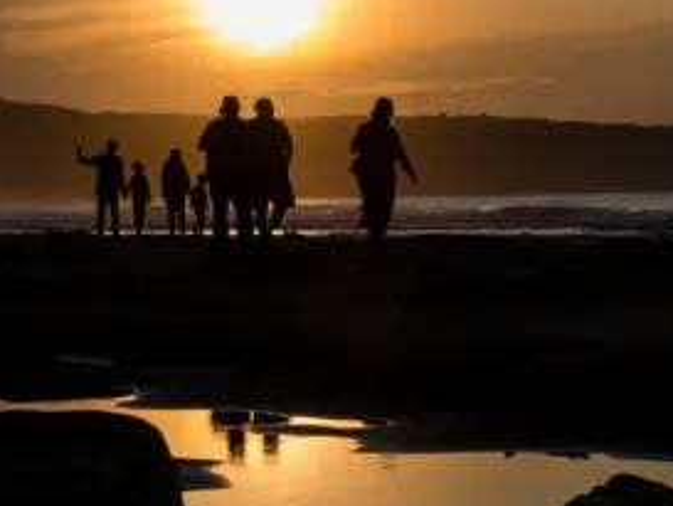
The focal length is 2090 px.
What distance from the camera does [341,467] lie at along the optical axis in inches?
454

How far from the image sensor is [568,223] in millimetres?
66789

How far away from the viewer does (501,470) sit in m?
11.3

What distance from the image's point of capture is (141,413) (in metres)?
14.3

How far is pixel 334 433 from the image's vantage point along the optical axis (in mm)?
12976

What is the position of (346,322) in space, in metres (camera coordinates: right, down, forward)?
(0.09, 0.65, 19.63)

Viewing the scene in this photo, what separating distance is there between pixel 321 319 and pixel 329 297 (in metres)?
2.36

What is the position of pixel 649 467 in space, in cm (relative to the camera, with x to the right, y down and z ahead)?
(171, 117, 1130)

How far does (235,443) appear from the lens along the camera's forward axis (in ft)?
41.7

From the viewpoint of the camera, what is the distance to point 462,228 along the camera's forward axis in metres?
61.4

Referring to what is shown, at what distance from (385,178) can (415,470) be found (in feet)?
52.2

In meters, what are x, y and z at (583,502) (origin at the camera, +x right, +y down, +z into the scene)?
(0.94, 0.95, 7.91)

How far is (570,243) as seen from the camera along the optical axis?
115 feet

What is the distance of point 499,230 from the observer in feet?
190
